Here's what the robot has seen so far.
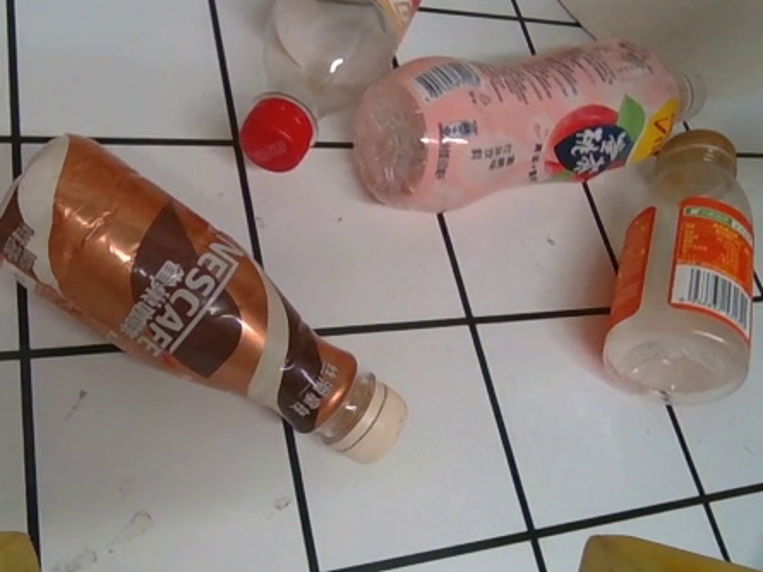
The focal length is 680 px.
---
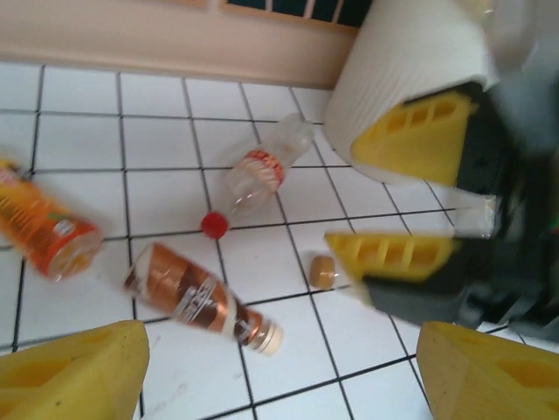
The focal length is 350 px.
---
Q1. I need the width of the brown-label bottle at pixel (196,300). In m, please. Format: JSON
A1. {"value_m": 0.048}

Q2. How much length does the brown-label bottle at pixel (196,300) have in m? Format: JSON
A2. {"value_m": 0.166}

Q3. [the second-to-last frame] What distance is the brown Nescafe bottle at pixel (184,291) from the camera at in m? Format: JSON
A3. {"value_m": 0.228}

